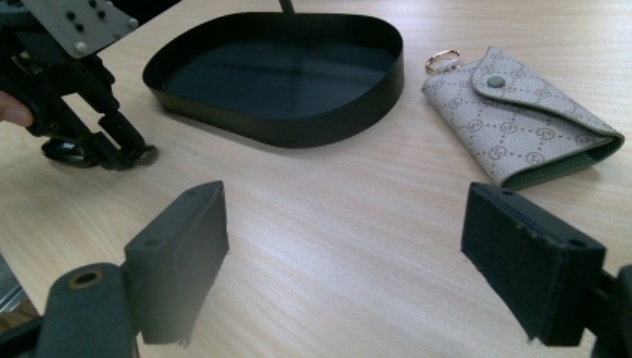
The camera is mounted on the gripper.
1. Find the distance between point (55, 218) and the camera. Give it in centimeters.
26.9 cm
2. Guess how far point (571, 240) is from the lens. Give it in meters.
0.063 m
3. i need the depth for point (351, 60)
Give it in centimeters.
31.0 cm
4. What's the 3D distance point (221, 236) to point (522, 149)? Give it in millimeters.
167 mm
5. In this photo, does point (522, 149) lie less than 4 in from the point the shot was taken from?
no
